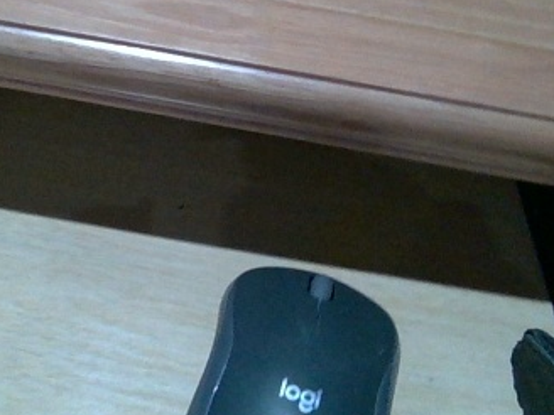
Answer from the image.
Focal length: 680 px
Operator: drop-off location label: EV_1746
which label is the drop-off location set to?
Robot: EV_1746
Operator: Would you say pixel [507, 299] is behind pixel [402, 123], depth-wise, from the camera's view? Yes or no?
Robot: Yes
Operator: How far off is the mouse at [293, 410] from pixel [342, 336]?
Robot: 3.0 centimetres
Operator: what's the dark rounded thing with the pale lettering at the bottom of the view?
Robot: A Logi computer mouse
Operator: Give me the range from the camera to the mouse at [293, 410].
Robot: 17.8 centimetres
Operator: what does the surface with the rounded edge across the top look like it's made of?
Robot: It looks like wood, or a wood-effect finish, with a glossy rounded edge.
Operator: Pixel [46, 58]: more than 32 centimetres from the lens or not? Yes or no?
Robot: No
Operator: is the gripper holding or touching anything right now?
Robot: No, the dark tip at the right edge isn't visibly holding or touching anything.
